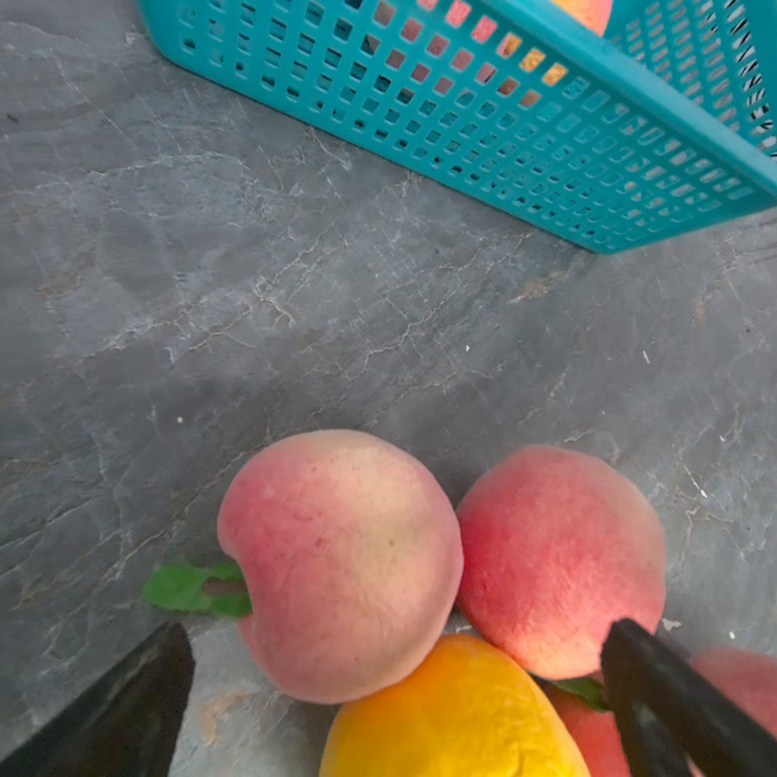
If a hook dragged the peach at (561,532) horizontally until it reached the nearer side edge of the picture, would it move right or left?

right

If grasping right here misses the peach, should the retry be further to the right or left in the camera view?

right

Which way should the turquoise basket at (643,133) slide to reach the nearer side edge of the photo, left or right?

right

